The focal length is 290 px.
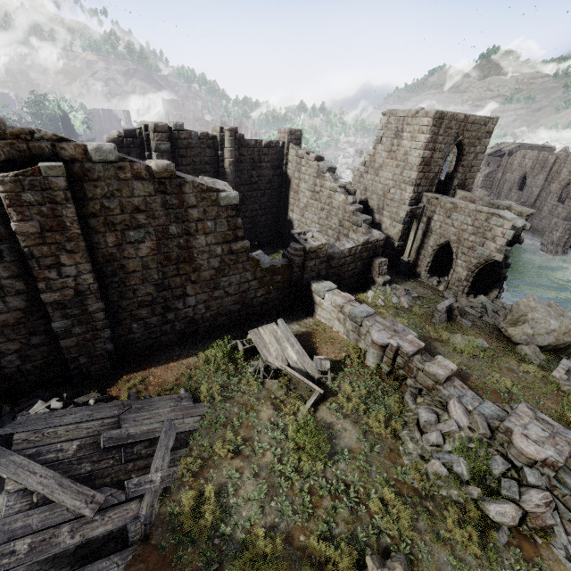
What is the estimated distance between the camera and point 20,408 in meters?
8.09

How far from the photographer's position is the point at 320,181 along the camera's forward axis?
18438 millimetres

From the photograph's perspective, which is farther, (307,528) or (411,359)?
(411,359)

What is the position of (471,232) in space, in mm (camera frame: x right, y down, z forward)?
(10680, -3048, 16391)

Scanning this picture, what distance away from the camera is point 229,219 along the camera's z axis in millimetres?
10398

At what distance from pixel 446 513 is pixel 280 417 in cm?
453

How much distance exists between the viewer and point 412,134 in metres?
17.5

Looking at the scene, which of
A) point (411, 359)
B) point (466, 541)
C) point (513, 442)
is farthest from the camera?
point (411, 359)

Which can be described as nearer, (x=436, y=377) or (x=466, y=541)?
(x=466, y=541)

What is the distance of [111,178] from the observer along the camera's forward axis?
785 centimetres

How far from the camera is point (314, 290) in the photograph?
13328 millimetres

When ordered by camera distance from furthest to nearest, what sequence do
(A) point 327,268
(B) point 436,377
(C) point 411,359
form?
(A) point 327,268
(C) point 411,359
(B) point 436,377

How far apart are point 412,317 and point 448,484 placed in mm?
8192

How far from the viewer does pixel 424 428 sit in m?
8.17

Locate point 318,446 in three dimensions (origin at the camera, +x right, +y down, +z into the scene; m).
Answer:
(0.92, 4.43, 7.85)

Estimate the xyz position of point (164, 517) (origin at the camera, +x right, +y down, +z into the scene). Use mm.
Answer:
(-2635, 5046, 6223)

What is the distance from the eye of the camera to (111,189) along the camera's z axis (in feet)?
26.1

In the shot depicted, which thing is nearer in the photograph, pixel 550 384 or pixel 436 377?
pixel 436 377

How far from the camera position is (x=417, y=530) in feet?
20.3

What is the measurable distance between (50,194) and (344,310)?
401 inches

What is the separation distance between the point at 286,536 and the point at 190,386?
5076 mm

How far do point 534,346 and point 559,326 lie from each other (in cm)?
165

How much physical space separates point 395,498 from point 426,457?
145 cm
